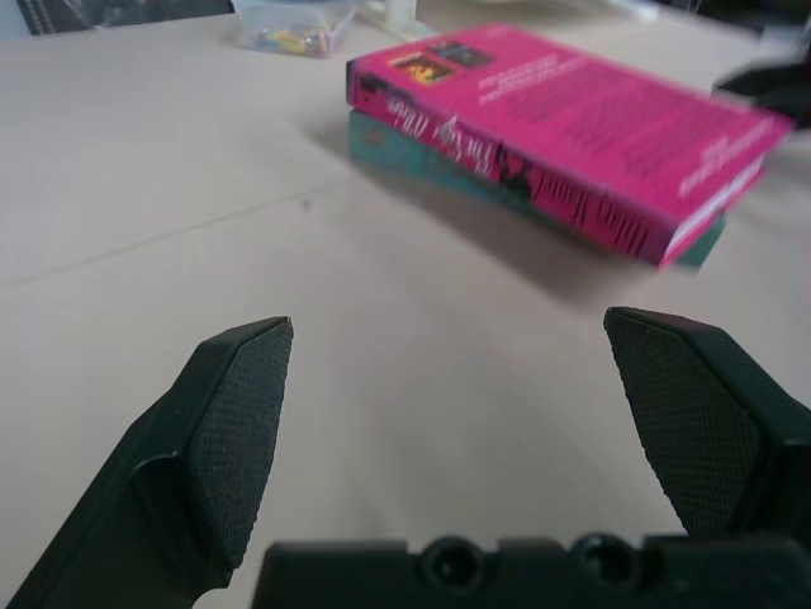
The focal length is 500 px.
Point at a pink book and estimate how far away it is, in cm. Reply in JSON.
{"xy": [635, 157], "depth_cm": 25.7}
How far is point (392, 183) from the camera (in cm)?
32.7
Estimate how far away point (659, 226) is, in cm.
21.8
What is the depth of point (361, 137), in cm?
34.4
